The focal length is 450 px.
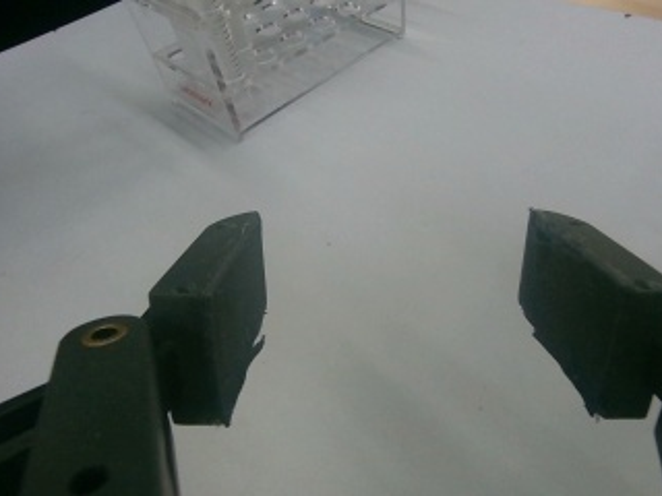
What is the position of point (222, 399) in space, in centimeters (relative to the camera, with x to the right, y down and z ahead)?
(-1.8, 2.5, 7.6)

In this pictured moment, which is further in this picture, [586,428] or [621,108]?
[621,108]

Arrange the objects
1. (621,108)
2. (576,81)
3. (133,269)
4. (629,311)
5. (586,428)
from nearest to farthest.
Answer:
(629,311) < (586,428) < (133,269) < (621,108) < (576,81)

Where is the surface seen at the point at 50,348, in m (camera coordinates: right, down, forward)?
(-0.119, 0.043, 0.199)

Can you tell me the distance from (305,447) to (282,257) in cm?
8.6

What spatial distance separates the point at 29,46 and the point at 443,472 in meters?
0.463

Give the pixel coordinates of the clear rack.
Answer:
[265,52]

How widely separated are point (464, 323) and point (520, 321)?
22 mm

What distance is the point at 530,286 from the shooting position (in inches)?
3.83

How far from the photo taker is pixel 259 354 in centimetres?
18.1

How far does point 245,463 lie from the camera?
0.156m

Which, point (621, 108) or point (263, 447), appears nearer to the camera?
point (263, 447)

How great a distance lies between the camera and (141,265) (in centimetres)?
22.1

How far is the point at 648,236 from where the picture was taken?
0.617 feet

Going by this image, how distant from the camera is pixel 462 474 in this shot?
0.468 feet

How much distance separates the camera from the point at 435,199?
220mm

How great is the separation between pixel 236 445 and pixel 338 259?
8.7cm

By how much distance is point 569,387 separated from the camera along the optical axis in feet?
0.504
